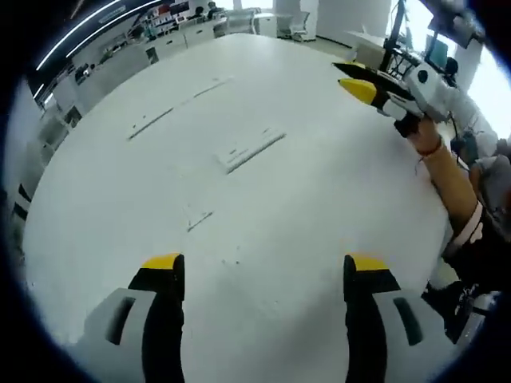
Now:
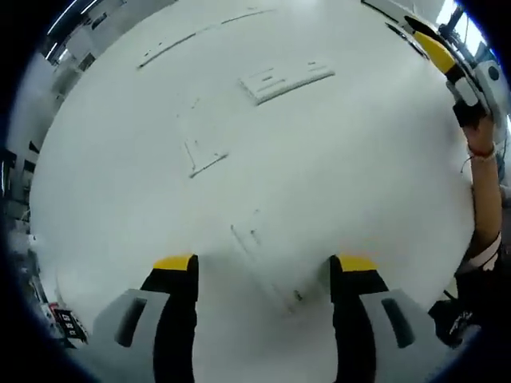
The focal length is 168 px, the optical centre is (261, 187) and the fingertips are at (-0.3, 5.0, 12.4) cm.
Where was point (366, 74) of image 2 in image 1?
[313, 126]
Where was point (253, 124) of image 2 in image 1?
[228, 189]
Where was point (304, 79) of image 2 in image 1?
[262, 145]
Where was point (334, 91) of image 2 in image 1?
[288, 149]
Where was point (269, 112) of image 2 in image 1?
[240, 177]
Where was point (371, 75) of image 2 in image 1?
[317, 126]
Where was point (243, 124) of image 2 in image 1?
[221, 190]
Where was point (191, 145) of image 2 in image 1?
[184, 206]
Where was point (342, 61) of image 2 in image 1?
[290, 121]
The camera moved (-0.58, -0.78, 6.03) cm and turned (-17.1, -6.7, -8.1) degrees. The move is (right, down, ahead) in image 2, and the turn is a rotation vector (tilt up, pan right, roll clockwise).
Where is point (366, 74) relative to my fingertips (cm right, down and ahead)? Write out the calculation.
Match in image 1: (313, 126)
Lens distortion: too large to triangulate
Depth by eye ≈ 15.4 cm
Right of the camera ≈ 14.2 cm
Down from the camera ≈ -15.2 cm
From the fingertips = (right, down, depth) - fingertips = (14.2, -15.2, 15.4) - (-0.3, 5.0, 12.4) = (14.5, -20.2, 3.0) cm
Is that point where the fingertips would close? no
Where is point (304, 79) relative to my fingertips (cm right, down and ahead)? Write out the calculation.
Match in image 1: (262, 145)
Lens distortion: too large to triangulate
Depth by eye ≈ 15.5 cm
Right of the camera ≈ 4.8 cm
Down from the camera ≈ -12.0 cm
From the fingertips = (right, down, depth) - fingertips = (4.8, -12.0, 15.5) - (-0.3, 5.0, 12.4) = (5.1, -17.0, 3.1) cm
Is that point where the fingertips would close? no
